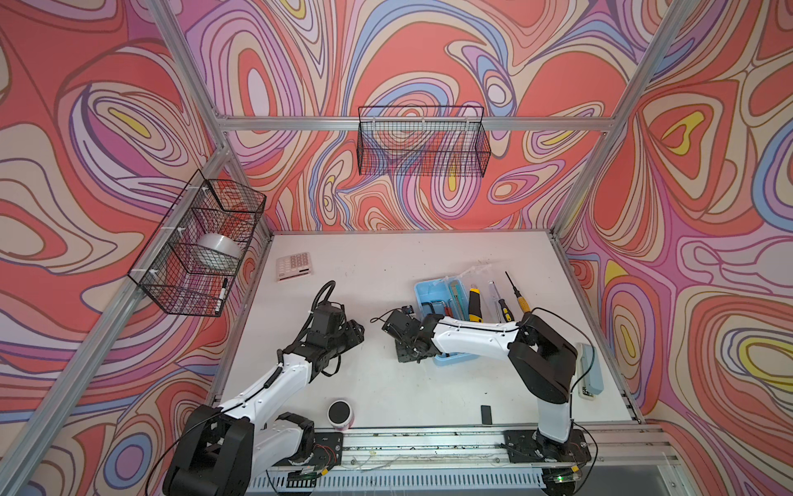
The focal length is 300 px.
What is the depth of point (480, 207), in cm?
120.2
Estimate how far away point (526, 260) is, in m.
1.160
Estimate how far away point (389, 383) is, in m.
0.863
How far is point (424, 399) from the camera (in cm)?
82.9
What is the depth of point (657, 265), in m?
0.784
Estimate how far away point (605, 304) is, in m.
0.989
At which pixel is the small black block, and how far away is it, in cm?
(486, 416), 79.5 cm
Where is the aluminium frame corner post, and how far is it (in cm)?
(586, 185), 108.9 cm
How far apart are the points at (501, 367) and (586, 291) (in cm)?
47.8
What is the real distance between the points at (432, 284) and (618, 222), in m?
0.597
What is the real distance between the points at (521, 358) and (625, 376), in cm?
68.7
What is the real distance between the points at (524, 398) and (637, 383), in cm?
33.1
